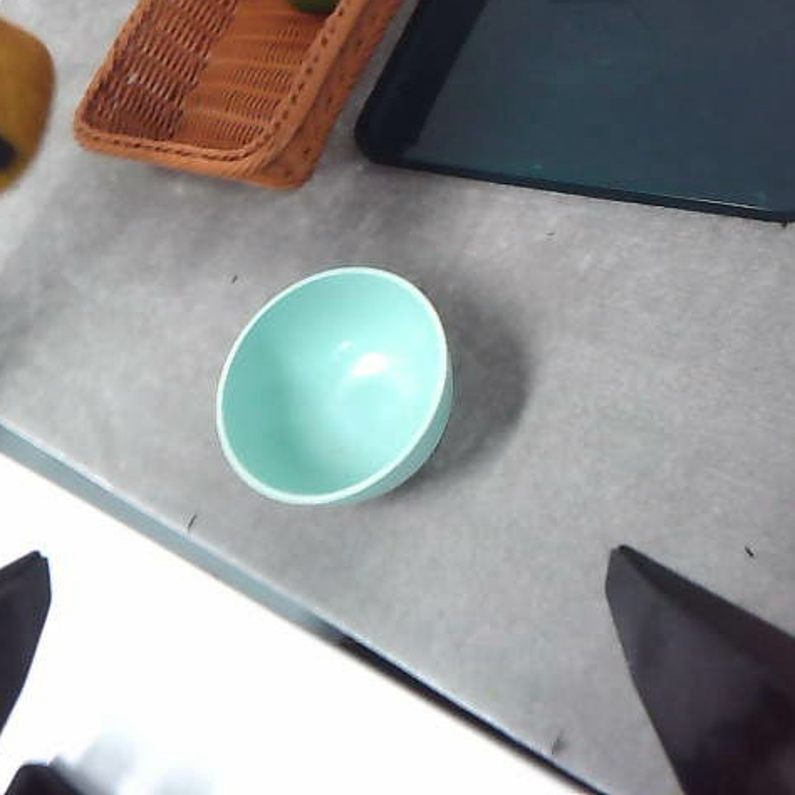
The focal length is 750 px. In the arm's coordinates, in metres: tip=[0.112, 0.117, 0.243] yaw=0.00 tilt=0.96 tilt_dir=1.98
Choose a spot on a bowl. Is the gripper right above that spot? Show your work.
Bowl: at (331, 384)
Where the gripper would land: (607, 703)
Error right in the picture ≈ -0.115 m
Error up in the picture ≈ 0.161 m
Picture right, in the arm's axes = (cos(yaw), sin(yaw)) = (cos(0.00), sin(0.00)) = (1.000, 0.000)
Picture up, in the arm's axes = (-sin(yaw), cos(yaw)) = (0.000, 1.000)
Move = error right * picture right + error up * picture up = -0.115 * (1.000, 0.000) + 0.161 * (0.000, 1.000) = (-0.115, 0.161) m
New position = tip + move = (0.112, 0.117) + (-0.115, 0.161) = (-0.003, 0.278) m
Distance to move = sqrt((-0.115)^2 + 0.161^2) = 0.198 m
Lined up (within 0.02 m)? 0.198 >= 0.02, so no
